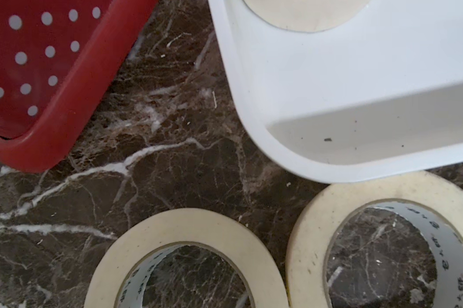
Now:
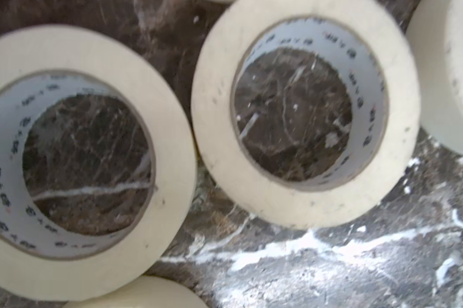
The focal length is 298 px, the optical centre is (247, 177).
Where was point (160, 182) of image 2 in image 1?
out of view
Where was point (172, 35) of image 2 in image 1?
[268, 197]
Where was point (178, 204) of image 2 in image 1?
out of view
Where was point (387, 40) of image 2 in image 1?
out of view
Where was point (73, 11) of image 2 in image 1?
[194, 179]
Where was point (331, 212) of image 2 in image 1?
out of view
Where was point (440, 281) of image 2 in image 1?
out of view
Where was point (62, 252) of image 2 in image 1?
out of view
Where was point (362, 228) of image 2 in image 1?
out of view
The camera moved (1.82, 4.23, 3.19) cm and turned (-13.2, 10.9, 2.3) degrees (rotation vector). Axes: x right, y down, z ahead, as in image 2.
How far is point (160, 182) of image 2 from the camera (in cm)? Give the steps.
Same point in image 1: out of view, so can't triangulate
Depth ≈ 13.9 cm
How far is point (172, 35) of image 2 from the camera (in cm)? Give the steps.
Same point in image 1: (268, 197)
Lens distortion: small, but non-square pixels can throw off triangulation
Depth ≈ 17.0 cm
